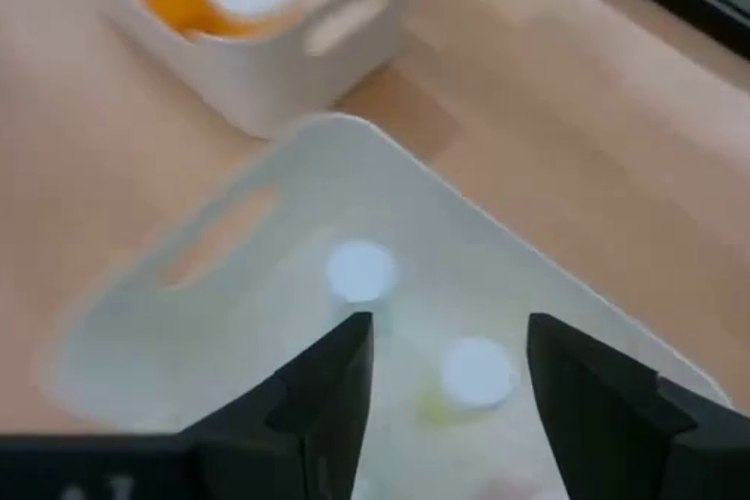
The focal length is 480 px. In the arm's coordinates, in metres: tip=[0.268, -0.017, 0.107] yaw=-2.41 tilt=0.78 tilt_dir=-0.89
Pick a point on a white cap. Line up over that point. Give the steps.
White cap: at (478, 372)
Where the gripper would land: (424, 396)
Gap right in the image ~ 0.024 m
Gap up in the image ~ 0.011 m
Image right, in the arm's axes = (cos(yaw), sin(yaw)) = (cos(-2.41), sin(-2.41)) = (-0.744, -0.668)
Image up, in the arm's axes = (-sin(yaw), cos(yaw)) = (0.668, -0.744)
Move = gap right * image right + gap up * image up = 0.024 * (-0.744, -0.668) + 0.011 * (0.668, -0.744) = (-0.011, -0.024) m
Target = tip + move = (0.268, -0.017) + (-0.011, -0.024) = (0.257, -0.041) m
Length of the move = sqrt((-0.011)**2 + (-0.024)**2) = 0.026 m
Lined up before the move (within 0.02 m)? 0.026 >= 0.02, so no
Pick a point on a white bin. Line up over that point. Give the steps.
White bin: at (269, 78)
Where the gripper would land: (424, 396)
Gap right in the image ~ -0.077 m
Gap up in the image ~ 0.142 m
Image right, in the arm's axes = (cos(yaw), sin(yaw)) = (cos(-2.41), sin(-2.41)) = (-0.744, -0.668)
Image up, in the arm's axes = (-sin(yaw), cos(yaw)) = (0.668, -0.744)
Move = gap right * image right + gap up * image up = -0.077 * (-0.744, -0.668) + 0.142 * (0.668, -0.744) = (0.152, -0.054) m
Target = tip + move = (0.268, -0.017) + (0.152, -0.054) = (0.420, -0.071) m
Length of the move = sqrt(0.152**2 + (-0.054)**2) = 0.161 m
Lined up before the move (within 0.02 m)? 0.161 >= 0.02, so no
